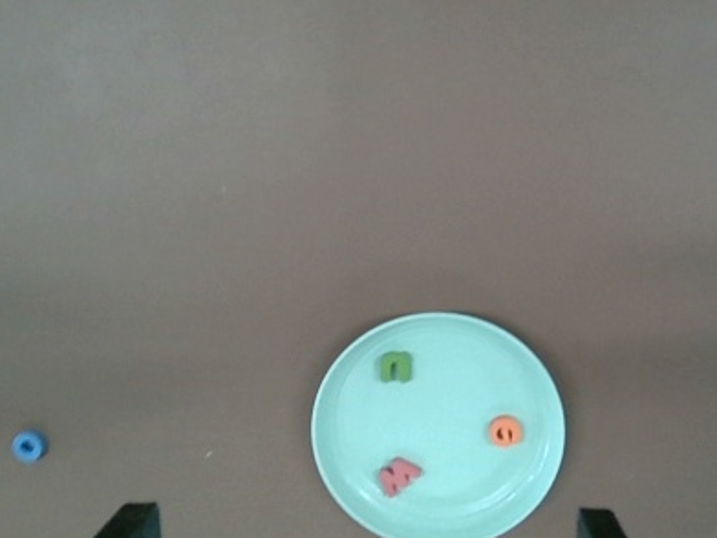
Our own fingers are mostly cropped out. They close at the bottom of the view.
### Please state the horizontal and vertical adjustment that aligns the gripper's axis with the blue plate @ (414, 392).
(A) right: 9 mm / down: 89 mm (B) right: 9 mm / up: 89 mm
A

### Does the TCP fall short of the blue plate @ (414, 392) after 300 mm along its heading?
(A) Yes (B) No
A

